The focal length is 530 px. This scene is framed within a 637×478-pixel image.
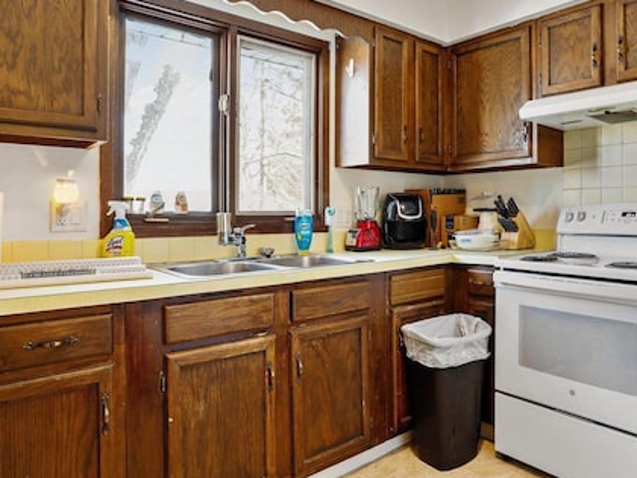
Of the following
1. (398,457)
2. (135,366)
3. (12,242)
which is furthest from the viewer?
(398,457)

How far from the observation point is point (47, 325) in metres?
1.58

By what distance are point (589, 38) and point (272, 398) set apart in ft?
6.86

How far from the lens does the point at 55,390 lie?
1.61 m

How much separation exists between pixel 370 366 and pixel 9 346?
4.36ft

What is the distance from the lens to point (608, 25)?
223 centimetres

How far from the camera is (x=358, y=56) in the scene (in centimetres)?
275

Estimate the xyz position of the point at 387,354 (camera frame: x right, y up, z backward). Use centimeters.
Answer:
(31, -51, -237)

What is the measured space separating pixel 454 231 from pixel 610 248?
0.84 meters

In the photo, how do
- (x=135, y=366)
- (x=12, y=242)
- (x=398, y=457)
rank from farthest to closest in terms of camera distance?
(x=398, y=457) → (x=12, y=242) → (x=135, y=366)

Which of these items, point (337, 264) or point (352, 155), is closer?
point (337, 264)

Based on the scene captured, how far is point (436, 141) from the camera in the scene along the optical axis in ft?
9.78

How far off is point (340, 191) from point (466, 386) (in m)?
1.21

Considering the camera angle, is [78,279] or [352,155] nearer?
[78,279]

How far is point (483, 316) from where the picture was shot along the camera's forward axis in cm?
249

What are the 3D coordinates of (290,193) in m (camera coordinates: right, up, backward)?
(-0.14, 0.24, -2.84)

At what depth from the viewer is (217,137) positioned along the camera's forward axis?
8.47 feet

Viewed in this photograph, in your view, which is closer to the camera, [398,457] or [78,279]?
[78,279]

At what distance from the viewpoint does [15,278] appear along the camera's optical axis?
1.72 meters

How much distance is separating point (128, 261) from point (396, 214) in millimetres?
1465

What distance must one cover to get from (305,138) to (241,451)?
1609 millimetres

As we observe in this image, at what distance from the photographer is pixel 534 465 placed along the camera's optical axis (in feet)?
7.16

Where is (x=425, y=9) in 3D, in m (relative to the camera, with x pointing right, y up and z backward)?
(0.60, 1.28, -2.86)
